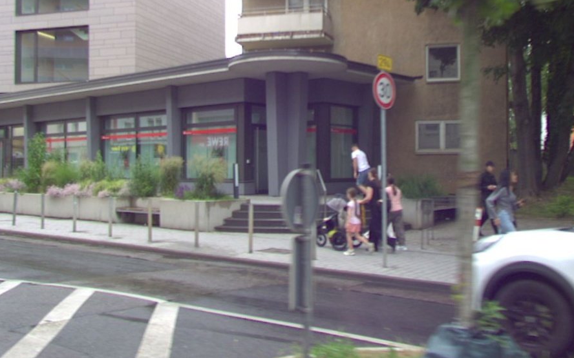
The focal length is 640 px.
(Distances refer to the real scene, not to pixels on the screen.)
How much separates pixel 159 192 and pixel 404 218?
865 centimetres

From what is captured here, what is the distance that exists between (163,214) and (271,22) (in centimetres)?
959

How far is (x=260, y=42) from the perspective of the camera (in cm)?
2379

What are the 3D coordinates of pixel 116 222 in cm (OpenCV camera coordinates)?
(-491, 122, 1872)

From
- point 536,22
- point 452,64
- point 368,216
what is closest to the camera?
point 368,216

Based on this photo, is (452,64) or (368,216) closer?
(368,216)

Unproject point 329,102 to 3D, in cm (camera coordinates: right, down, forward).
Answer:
(145, -248, 2147)

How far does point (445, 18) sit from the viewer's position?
23.1 m

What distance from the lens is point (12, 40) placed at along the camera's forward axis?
3356cm

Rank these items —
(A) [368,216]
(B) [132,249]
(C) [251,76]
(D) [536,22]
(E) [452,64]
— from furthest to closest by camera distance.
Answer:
(E) [452,64]
(C) [251,76]
(D) [536,22]
(B) [132,249]
(A) [368,216]

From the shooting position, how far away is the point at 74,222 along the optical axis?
19.8 m

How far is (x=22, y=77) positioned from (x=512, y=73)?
2593cm

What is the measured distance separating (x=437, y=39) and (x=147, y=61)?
15745 mm

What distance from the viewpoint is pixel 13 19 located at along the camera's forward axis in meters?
33.6

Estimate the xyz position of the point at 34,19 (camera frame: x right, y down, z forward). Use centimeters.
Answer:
(-1305, -808, 3315)

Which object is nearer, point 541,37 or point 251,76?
point 541,37

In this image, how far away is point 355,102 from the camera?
73.7 ft

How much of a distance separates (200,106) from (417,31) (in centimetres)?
830

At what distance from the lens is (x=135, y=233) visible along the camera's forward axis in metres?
16.4

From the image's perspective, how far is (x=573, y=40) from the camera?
18.2 metres

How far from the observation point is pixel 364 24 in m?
23.9

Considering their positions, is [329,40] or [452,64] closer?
[329,40]

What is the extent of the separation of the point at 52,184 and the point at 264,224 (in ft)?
30.7
